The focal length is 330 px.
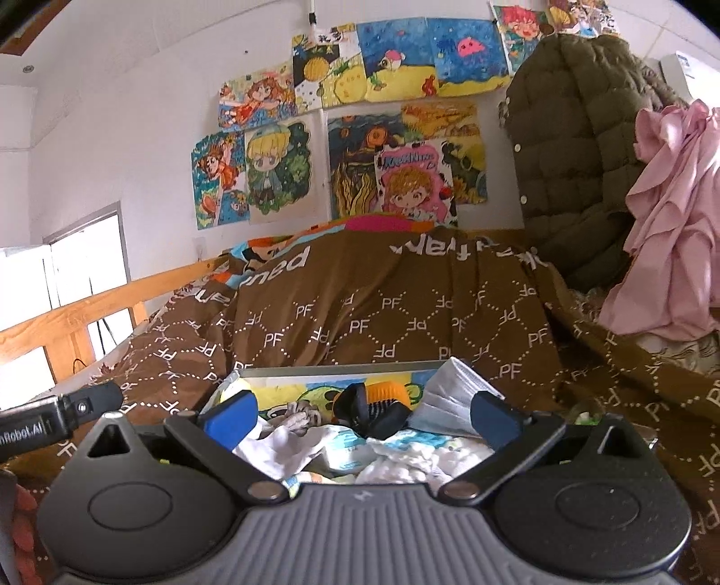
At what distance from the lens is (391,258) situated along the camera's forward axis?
656mm

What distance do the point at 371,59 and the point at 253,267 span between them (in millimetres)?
841

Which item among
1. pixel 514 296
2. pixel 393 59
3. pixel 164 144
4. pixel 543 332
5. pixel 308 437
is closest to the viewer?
pixel 308 437

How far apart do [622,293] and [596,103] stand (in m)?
0.422

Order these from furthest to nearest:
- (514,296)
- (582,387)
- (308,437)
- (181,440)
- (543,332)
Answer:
(514,296)
(543,332)
(582,387)
(308,437)
(181,440)

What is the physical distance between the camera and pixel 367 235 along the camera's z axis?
72.0 centimetres

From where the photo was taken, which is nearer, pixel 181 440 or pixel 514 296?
pixel 181 440

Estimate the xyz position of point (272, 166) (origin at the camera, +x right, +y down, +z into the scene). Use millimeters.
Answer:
(-333, -524, 1087)

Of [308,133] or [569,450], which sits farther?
[308,133]

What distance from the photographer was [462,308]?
22.04 inches

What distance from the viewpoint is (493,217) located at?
1030mm

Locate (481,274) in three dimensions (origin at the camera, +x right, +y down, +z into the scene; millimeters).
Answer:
(218, -71, 595)

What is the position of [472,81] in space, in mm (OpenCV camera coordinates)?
(367, -789, 894)

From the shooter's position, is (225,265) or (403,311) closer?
(403,311)

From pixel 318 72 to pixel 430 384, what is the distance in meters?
1.153

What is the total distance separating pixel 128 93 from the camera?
106.5cm

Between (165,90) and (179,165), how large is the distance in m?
0.418

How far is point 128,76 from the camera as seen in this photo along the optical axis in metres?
1.039

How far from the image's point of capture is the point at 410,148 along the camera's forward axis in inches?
39.49

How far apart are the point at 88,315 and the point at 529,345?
806 mm

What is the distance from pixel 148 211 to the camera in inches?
47.44

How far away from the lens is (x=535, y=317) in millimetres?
483

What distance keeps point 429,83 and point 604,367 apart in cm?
103.4
